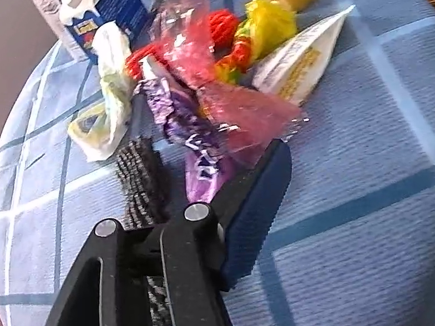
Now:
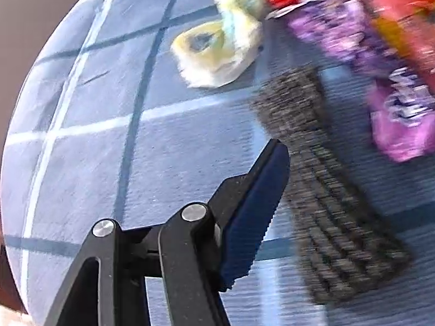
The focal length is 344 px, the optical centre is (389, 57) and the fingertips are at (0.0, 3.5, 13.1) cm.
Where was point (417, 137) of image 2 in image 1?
[209, 194]
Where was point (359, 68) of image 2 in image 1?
[169, 137]
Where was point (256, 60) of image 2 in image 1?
[126, 134]
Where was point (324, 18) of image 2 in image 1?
[151, 95]
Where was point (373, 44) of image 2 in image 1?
[180, 114]
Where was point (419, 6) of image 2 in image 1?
[234, 65]
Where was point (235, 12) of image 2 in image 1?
[109, 94]
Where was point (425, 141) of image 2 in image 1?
[212, 197]
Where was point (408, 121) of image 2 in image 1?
[210, 178]
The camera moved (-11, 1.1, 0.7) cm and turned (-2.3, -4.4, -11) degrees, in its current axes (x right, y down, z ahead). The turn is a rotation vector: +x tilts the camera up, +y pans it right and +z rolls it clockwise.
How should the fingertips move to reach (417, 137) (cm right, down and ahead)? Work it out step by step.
Same point in image 1: (209, 194)
Lens distortion: too large to triangulate
Depth by eye ≈ 16.0 cm
Right of the camera = (x − centre x) × depth / focal length = (417 − 389) × 16.0 / 344 = 1.3 cm
Down from the camera = (y − centre y) × depth / focal length = (137 − 57) × 16.0 / 344 = 3.7 cm
Offset = (right, down, depth) − fingertips = (1.3, 3.7, 16.0) − (0.0, 3.5, 13.1) = (1.3, 0.2, 2.9) cm
Between the fingers? no
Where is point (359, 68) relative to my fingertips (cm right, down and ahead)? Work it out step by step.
Same point in image 1: (169, 137)
Lens distortion: too large to triangulate
Depth by eye ≈ 17.8 cm
Right of the camera = (x − centre x) × depth / focal length = (359 − 389) × 17.8 / 344 = -1.6 cm
Down from the camera = (y − centre y) × depth / focal length = (68 − 57) × 17.8 / 344 = 0.6 cm
Offset = (right, down, depth) − fingertips = (-1.6, 0.6, 17.8) − (0.0, 3.5, 13.1) = (-1.6, -2.9, 4.7) cm
Between the fingers? no
